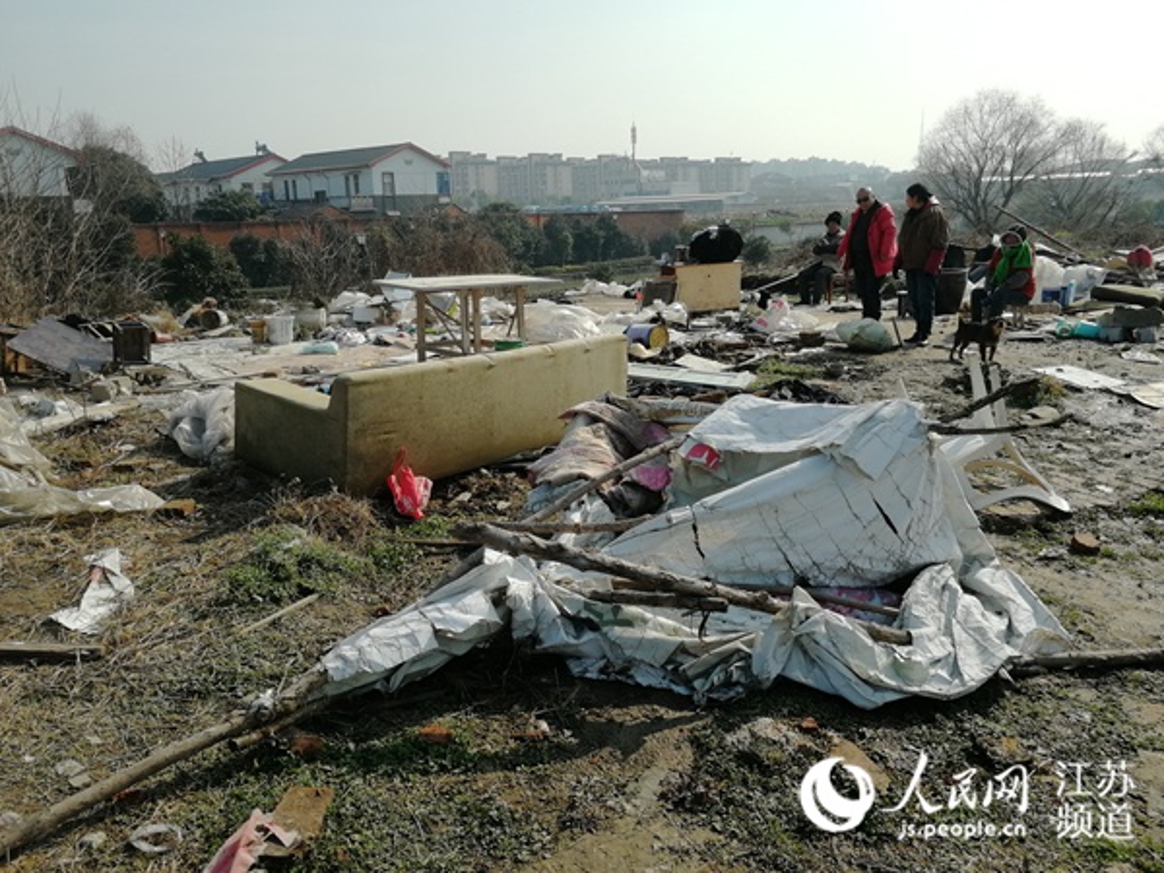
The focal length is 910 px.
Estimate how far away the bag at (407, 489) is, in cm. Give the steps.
Edge pixels: (402, 449), (402, 517)
Real span ≈ 32.3 cm
Apparent span = 517 - 449 = 68 px
Depth = focal length * real span / apparent span = 910 * 32.3 / 68 = 432.2 cm
